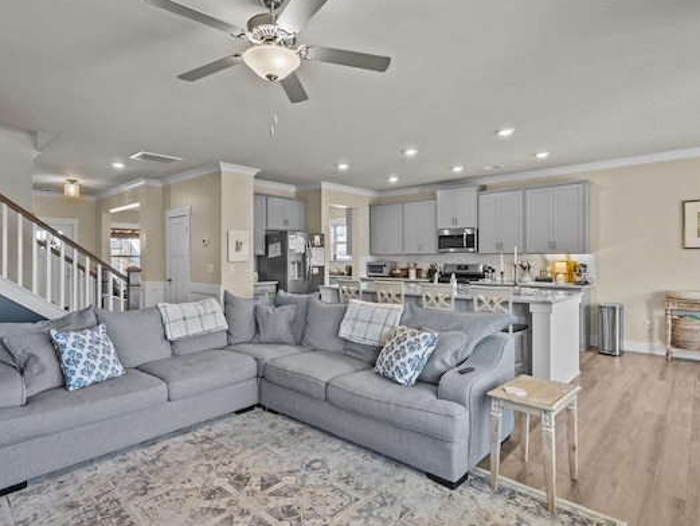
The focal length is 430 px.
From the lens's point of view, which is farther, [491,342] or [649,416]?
[649,416]

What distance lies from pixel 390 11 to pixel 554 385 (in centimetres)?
236

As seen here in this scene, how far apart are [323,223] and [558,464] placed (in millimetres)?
5523

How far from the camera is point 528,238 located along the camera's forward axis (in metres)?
6.68

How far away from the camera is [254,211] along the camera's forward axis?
6.95 meters

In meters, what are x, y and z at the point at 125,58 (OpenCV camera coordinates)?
(-1.54, -1.40, 2.83)

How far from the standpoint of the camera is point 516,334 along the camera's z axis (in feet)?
14.4

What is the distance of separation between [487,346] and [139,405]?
241 centimetres

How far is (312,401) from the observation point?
10.4 feet

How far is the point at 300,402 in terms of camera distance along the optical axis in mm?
3275

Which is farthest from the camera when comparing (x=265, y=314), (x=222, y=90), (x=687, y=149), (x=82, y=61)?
(x=687, y=149)

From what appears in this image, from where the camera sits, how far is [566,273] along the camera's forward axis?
21.3ft

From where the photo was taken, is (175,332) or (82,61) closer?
(82,61)

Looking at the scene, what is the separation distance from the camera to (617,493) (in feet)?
8.15

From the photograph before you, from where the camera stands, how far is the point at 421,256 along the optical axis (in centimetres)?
829

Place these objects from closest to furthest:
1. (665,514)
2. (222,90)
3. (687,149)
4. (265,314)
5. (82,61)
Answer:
(665,514) < (82,61) < (222,90) < (265,314) < (687,149)

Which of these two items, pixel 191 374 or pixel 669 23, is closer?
pixel 669 23

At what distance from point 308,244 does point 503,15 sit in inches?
210

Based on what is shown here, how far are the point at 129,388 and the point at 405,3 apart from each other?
292 centimetres

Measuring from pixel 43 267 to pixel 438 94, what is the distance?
5.90 m

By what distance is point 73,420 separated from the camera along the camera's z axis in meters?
2.54

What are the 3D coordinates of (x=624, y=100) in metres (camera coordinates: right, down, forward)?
(2.34, -1.39, 3.74)

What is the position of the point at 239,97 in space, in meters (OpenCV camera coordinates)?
(-0.94, -1.41, 3.58)
